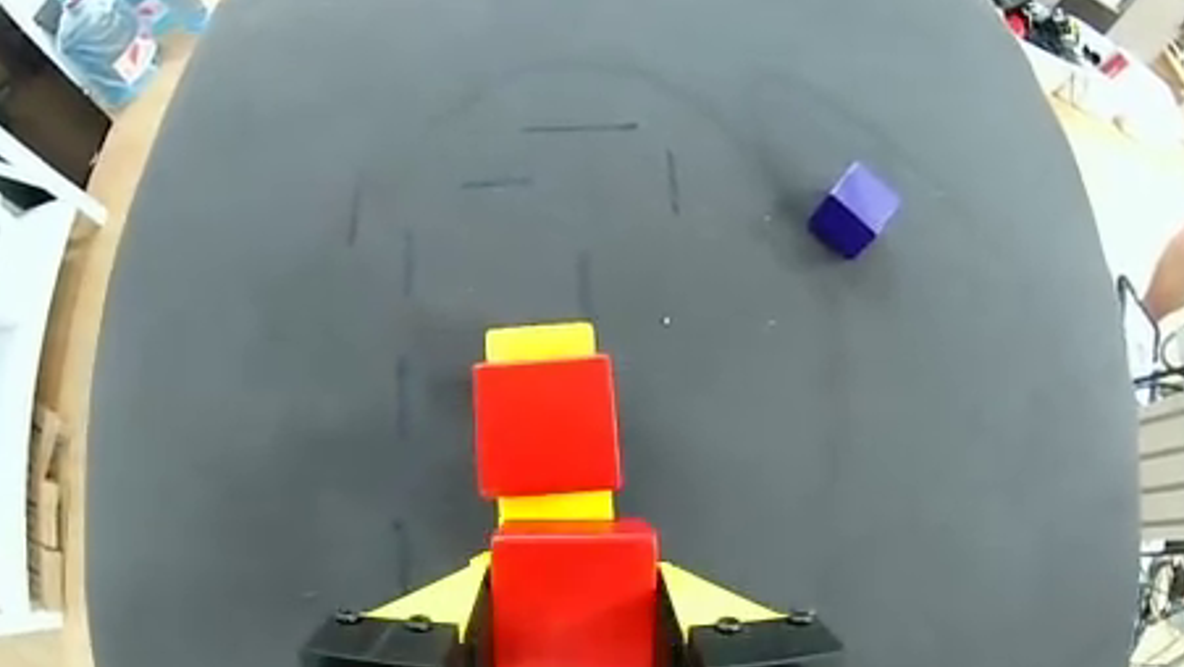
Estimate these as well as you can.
the seated red cube measured width: 3.0 cm.
camera-to-seated red cube distance: 11.8 cm.
